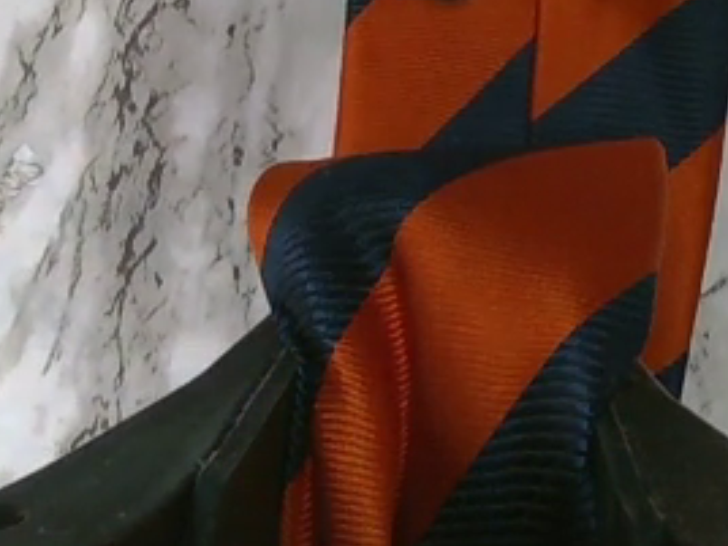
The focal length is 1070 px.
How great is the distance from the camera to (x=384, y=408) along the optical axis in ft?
0.356

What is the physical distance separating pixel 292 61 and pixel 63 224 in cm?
4.7

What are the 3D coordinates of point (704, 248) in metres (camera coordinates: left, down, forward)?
(-0.052, -0.004, 0.158)

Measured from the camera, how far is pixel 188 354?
176 mm

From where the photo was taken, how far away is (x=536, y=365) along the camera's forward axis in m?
0.106

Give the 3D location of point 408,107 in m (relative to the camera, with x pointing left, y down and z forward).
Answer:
(-0.007, -0.026, 0.167)

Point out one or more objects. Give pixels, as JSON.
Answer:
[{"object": "folded orange-and-navy tie", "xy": [552, 52]}]

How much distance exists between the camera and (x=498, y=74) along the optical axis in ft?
0.538

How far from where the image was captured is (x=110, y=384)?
0.179 m

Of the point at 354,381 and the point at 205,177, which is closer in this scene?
the point at 354,381

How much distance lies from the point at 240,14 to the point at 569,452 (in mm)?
107

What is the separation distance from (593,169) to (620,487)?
0.045 metres

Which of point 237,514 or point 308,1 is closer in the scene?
point 237,514

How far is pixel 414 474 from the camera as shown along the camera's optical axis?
0.108 metres

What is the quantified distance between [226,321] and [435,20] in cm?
5.9

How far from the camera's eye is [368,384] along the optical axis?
0.109 m

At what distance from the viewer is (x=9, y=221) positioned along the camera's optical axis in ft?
0.613

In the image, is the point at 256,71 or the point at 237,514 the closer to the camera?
the point at 237,514
